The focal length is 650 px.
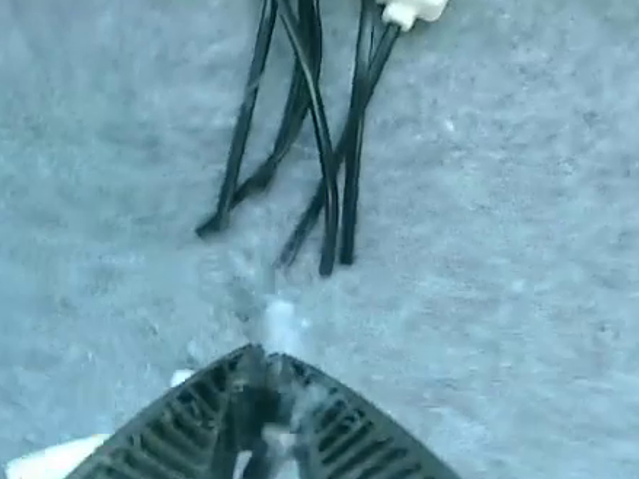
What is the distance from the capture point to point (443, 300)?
254 millimetres

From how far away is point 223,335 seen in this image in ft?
0.86

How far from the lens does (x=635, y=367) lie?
9.67 inches

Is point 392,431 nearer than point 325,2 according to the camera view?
Yes

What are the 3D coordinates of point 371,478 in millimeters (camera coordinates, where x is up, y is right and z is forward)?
(-34, 8, 94)

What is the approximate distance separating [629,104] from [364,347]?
137mm

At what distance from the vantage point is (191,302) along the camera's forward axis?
0.867ft

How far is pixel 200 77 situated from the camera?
0.27 metres

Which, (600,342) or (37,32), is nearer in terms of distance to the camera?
(600,342)

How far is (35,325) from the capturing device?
27.0 centimetres

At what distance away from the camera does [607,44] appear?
254 millimetres

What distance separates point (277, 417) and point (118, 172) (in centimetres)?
17.7

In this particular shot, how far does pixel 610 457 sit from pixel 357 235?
0.13 metres

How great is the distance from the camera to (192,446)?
100 mm

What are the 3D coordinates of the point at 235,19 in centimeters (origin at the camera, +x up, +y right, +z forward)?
(8.9, -3.4, 26.7)

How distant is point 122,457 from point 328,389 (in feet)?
0.12

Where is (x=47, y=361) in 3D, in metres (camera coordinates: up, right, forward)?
(-0.050, -0.111, 0.269)

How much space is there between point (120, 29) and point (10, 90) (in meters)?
0.05

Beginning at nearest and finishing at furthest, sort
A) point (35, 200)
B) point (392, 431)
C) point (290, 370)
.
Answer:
point (392, 431)
point (290, 370)
point (35, 200)

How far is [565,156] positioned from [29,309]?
0.22 meters

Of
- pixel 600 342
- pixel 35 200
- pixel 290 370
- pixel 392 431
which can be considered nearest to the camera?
pixel 392 431

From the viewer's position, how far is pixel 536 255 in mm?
252
